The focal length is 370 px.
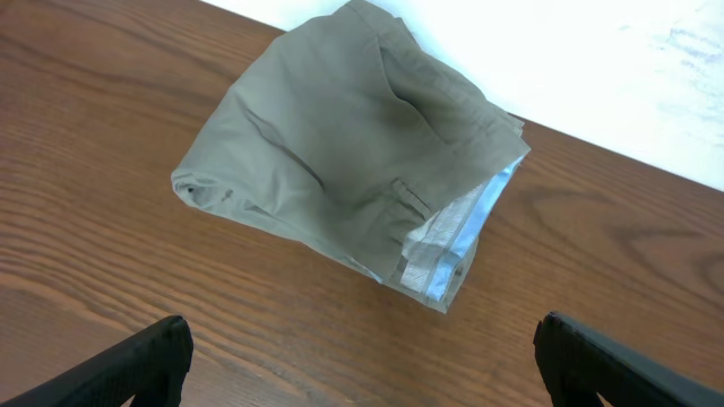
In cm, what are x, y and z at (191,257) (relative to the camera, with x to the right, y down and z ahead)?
(-16.0, 4.9, 33.8)

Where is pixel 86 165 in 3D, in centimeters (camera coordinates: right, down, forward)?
(-27.1, -3.8, 35.5)

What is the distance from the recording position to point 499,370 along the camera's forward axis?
338 mm

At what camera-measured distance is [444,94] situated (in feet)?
1.210

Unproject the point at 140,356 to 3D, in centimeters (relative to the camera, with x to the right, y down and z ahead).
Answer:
(-4.6, 3.2, 7.5)

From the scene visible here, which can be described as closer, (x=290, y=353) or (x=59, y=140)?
(x=290, y=353)

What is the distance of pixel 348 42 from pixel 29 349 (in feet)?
1.249

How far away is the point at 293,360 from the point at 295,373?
11mm

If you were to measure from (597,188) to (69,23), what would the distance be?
625 mm

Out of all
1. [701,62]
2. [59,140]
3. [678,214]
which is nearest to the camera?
[701,62]

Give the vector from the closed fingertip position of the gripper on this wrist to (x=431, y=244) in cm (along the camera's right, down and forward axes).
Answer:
(6.3, 0.4, 24.5)

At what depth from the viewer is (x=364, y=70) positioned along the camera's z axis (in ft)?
1.160

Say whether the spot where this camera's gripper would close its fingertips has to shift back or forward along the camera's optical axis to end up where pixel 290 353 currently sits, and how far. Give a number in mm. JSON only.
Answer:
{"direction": "forward", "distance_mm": 226}

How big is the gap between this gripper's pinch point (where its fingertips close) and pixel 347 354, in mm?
253

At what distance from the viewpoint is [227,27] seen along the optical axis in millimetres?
429

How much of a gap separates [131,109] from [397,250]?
31.1 centimetres

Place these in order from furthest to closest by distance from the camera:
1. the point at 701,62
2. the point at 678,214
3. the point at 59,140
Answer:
1. the point at 678,214
2. the point at 59,140
3. the point at 701,62

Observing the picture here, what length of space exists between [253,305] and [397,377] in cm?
14.3

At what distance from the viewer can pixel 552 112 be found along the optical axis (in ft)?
1.344

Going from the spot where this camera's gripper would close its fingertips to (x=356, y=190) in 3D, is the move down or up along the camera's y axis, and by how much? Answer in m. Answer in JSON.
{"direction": "up", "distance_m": 0.046}

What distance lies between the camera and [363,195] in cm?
34.4

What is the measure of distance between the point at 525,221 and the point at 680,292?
180 millimetres

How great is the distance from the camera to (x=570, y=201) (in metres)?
0.407

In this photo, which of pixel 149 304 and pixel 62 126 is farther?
pixel 62 126

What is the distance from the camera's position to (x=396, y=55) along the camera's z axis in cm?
35.3

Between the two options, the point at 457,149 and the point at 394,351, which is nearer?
the point at 394,351

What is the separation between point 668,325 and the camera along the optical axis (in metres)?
0.372
